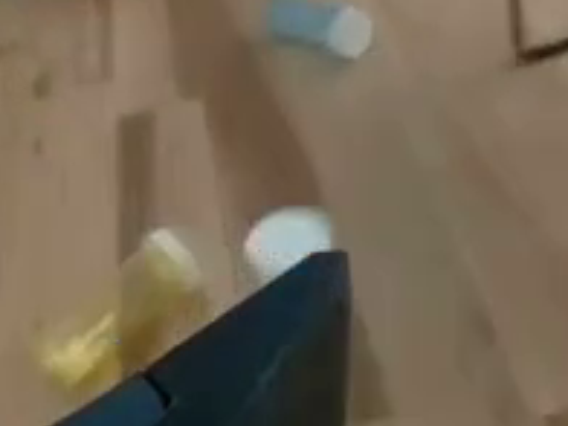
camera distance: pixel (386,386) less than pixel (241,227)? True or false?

true

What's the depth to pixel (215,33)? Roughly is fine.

~54 cm

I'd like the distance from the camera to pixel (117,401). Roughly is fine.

~7 cm

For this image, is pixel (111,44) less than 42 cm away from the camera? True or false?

false

